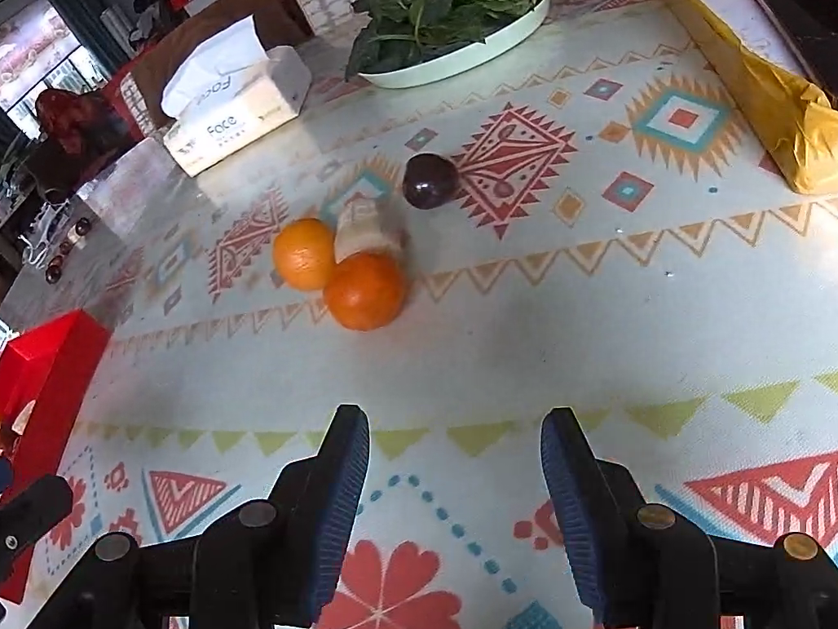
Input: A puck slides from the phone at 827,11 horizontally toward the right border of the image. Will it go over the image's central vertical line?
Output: No
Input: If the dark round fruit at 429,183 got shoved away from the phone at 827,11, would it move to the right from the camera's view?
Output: No
